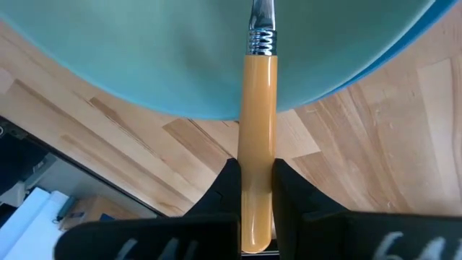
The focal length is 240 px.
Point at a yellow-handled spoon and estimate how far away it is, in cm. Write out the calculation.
Pixel: (259, 102)
Edge pixels: (240, 125), (276, 126)
Apparent size = √((276 − 240)² + (126 − 125)²) = 36 px
Real size ≈ 1.5 cm
Depth = focal length × real size / apparent size = 240 × 1.5 / 36 = 10.0 cm
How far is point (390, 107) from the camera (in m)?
0.184
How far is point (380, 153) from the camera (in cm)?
22.2
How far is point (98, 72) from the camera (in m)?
0.094
